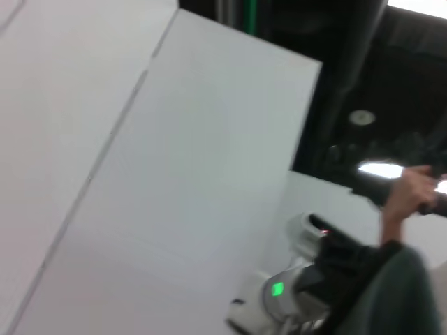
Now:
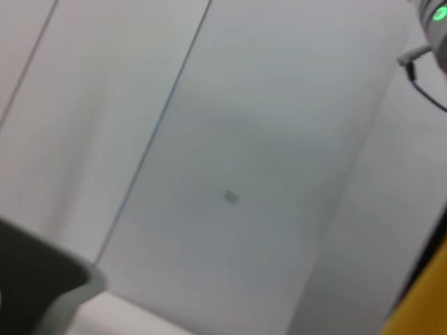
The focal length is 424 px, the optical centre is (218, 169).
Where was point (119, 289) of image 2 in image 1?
out of view
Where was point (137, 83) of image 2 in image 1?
[20, 227]
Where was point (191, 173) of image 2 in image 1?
[77, 326]
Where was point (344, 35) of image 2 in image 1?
[234, 184]
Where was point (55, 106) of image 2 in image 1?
out of view
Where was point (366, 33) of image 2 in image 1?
[253, 182]
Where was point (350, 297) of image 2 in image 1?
out of view
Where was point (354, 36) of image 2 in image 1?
[243, 185]
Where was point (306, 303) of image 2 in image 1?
out of view
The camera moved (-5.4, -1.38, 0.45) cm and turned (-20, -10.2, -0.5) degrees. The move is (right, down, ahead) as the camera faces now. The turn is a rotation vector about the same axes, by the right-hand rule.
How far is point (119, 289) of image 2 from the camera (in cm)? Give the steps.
In image 1: out of view, so can't triangulate
Estimated depth ≈ 84.8 cm
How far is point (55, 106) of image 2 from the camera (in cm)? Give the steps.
In image 1: out of view, so can't triangulate
Estimated depth ≈ 56.0 cm
